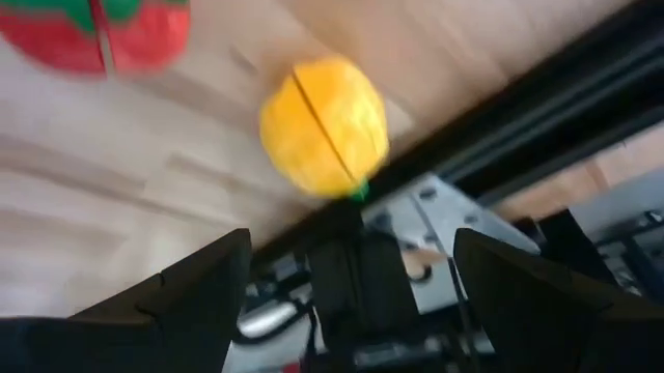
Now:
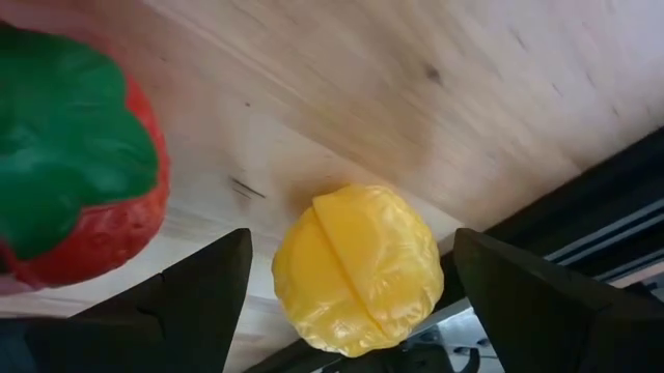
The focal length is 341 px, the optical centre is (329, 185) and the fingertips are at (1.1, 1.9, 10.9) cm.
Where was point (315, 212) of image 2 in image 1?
[295, 76]
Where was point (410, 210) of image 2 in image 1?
[365, 80]
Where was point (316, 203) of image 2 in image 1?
[296, 69]
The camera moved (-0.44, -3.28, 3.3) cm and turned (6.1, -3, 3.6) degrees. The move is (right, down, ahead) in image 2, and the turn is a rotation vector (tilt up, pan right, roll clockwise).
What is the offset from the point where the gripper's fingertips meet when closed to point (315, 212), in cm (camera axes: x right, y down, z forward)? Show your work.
Same point in image 1: (295, 76)
Lens distortion: small
Without the rotation = (295, 76) rotated by (-6.1, 3, -3.6) degrees = (308, 117)
Disparity in y = 117 - 212 = -95 px
Pixels from centre = 117 - 185 = -68 px
Depth = (focal length · move down - pixels from centre · move ahead) / disparity = (341 · (-3.28) - (-68) · 3.3) / (-95) = (-1118.48 - (-224.4)) / (-95) = -894.08 / (-95) = 9.4 cm
Right of the camera = (x - centre x) · depth / focal length = (315 - 329) · 9.4 / 341 = -0.4 cm
Down from the camera = (y - centre y) · depth / focal length = (212 - 185) · 9.4 / 341 = 0.7 cm
From the fingertips = (right, down, depth) - fingertips = (-0.4, 0.7, 9.4) - (1.1, 1.9, 10.9) = (-1.5, -1.2, -1.5) cm
Would closing now pinch that exact spot? maybe
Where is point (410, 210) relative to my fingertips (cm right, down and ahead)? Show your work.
Same point in image 1: (365, 80)
Lens distortion: small
Without the rotation = (365, 80) rotated by (-6.1, 3, -3.6) degrees = (377, 116)
Disparity in y = 116 - 210 = -94 px
Pixels from centre = 116 - 185 = -69 px
Depth = (focal length · move down - pixels from centre · move ahead) / disparity = (341 · (-3.28) - (-69) · 3.3) / (-94) = (-1118.48 - (-227.7)) / (-94) = -890.78 / (-94) = 9.5 cm
Right of the camera = (x - centre x) · depth / focal length = (410 - 329) · 9.5 / 341 = 2.3 cm
Down from the camera = (y - centre y) · depth / focal length = (210 - 185) · 9.5 / 341 = 0.7 cm
From the fingertips = (right, down, depth) - fingertips = (2.3, 0.7, 9.5) - (1.1, 1.9, 10.9) = (1.2, -1.2, -1.4) cm
Would closing now pinch that exact spot? maybe
